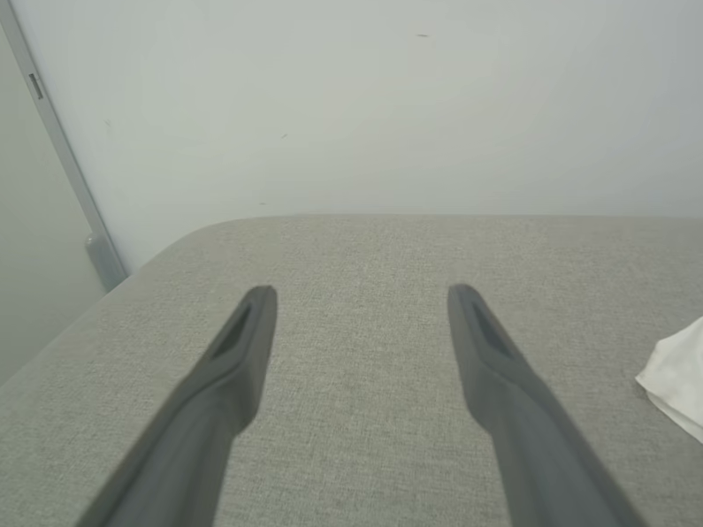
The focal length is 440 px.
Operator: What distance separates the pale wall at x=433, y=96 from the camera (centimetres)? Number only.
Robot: 57.5
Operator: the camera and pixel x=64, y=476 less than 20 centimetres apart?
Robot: No.
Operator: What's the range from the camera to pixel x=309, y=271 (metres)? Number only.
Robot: 0.380
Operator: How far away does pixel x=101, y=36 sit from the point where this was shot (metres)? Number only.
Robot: 0.649
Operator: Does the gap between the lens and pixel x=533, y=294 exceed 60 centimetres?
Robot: No.
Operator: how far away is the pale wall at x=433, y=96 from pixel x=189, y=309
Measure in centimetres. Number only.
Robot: 41.7
